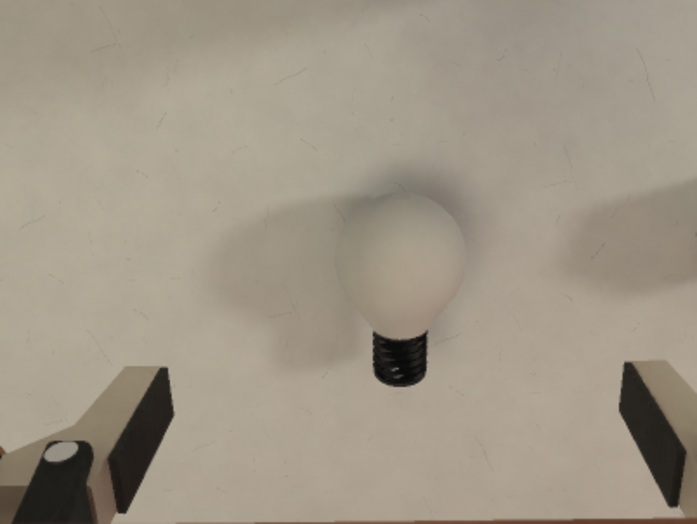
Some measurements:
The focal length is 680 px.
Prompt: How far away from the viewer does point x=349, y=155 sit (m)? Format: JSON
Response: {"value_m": 0.32}

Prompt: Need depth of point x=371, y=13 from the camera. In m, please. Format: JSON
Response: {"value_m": 0.29}

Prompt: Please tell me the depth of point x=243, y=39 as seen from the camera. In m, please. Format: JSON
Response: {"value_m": 0.30}

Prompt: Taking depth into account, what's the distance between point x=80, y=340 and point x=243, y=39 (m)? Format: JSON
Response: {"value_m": 0.19}

